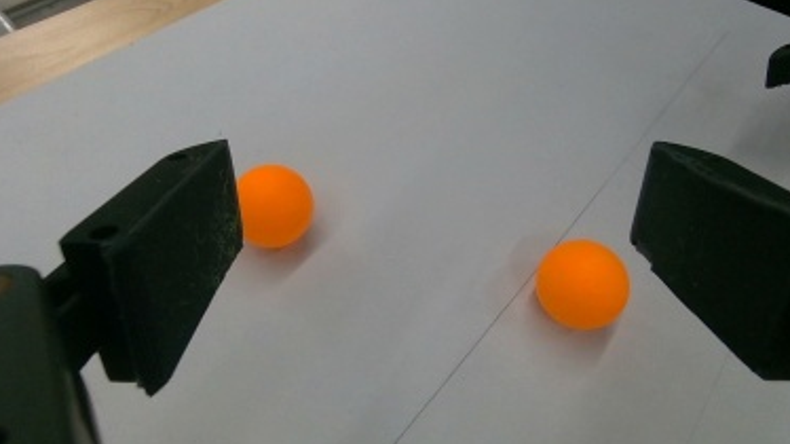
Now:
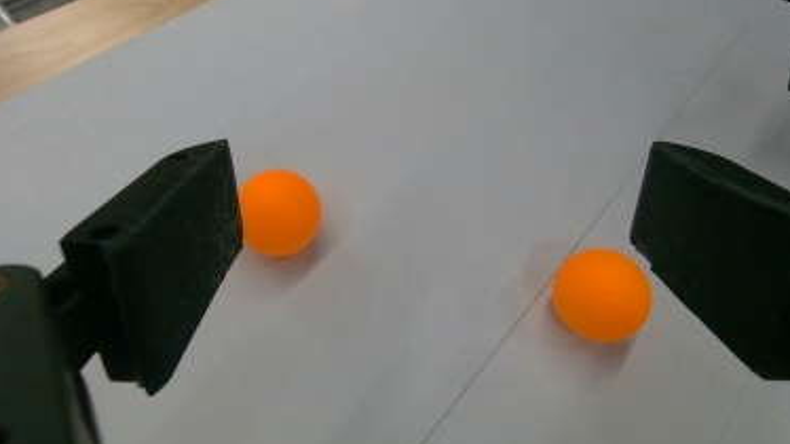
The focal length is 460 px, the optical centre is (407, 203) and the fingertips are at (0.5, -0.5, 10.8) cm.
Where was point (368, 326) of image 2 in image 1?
[358, 316]
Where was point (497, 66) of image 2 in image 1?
[488, 68]
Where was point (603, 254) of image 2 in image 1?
[584, 245]
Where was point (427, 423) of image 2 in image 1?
[413, 408]
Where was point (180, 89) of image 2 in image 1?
[179, 91]
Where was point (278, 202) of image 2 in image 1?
[270, 196]
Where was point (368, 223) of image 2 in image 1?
[359, 217]
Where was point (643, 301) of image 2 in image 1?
[621, 290]
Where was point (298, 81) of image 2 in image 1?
[294, 82]
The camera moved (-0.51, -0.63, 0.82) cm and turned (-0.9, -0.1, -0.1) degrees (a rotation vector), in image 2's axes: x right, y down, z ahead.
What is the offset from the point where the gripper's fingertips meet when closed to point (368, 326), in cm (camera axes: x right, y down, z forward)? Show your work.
In image 1: (358, 316)
Lens distortion: small
Corrected for the turn = (358, 316) rotated by (0.9, 0.1, 0.1) degrees = (359, 308)
Disparity in y = 308 - 326 = -18 px
Pixels from centre = 308 - 203 = 105 px
Depth = (focal length * move down - pixels from centre * move ahead) / disparity = (460 * (-0.63) - 105 * 0.82) / (-18) = (-289.8 - 86.1) / (-18) = -375.9 / (-18) = 20.9 cm
Right of the camera = (x - centre x) * depth / focal length = (368 - 407) * 20.9 / 460 = -1.8 cm
Down from the camera = (y - centre y) * depth / focal length = (326 - 203) * 20.9 / 460 = 5.6 cm
From the fingertips = (right, down, depth) - fingertips = (-1.8, 5.6, 20.9) - (0.5, -0.5, 10.8) = (-2.3, 6.1, 10.1) cm
Is that point where the fingertips would close? no
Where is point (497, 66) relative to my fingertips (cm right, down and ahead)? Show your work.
In image 1: (488, 68)
Lens distortion: small
Corrected for the turn = (488, 68) rotated by (0.9, 0.1, 0.1) degrees = (489, 60)
Disparity in x = 489 - 497 = -8 px, too small to triangulate
Depth ≈ 31.0 cm
Right of the camera = (x - centre x) * depth / focal length = (497 - 407) * 31.0 / 460 = 6.1 cm
Down from the camera = (y - centre y) * depth / focal length = (66 - 203) * 31.0 / 460 = -9.2 cm
From the fingertips = (right, down, depth) - fingertips = (6.1, -9.2, 31.0) - (0.5, -0.5, 10.8) = (5.6, -8.7, 20.2) cm
Is that point where the fingertips would close? no
